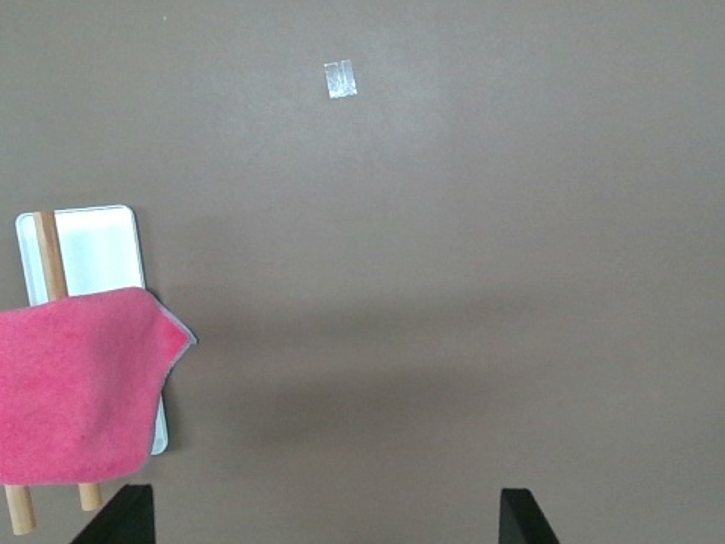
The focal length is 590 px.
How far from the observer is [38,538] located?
1.911 ft

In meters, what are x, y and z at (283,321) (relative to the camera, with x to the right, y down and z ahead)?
(-0.074, 0.046, 0.552)

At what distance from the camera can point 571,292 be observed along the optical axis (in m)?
0.548

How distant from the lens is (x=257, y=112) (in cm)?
52.4

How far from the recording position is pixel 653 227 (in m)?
0.540

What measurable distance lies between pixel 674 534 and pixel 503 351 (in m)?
0.265

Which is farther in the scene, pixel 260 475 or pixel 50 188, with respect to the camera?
pixel 260 475

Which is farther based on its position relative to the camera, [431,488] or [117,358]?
[431,488]

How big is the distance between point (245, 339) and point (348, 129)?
0.217 m

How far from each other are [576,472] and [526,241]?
9.33 inches

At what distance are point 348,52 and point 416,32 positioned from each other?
0.062m

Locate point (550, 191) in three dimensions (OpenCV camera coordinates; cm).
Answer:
(17.2, -7.4, 53.5)

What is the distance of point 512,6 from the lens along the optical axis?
51.2 cm

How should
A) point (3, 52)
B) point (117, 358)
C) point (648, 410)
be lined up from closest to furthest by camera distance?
point (117, 358)
point (3, 52)
point (648, 410)

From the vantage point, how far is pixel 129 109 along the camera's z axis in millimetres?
523

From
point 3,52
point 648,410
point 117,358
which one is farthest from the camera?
point 648,410

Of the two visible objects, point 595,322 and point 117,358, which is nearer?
point 117,358

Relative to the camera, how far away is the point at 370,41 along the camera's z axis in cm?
51.6

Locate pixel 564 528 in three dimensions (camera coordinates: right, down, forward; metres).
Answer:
(0.203, 0.258, 0.582)

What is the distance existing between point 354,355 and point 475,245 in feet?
0.503

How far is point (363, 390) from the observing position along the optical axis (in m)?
0.561

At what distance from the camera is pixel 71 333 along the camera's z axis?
44.4cm

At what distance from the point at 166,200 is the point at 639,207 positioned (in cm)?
43.5
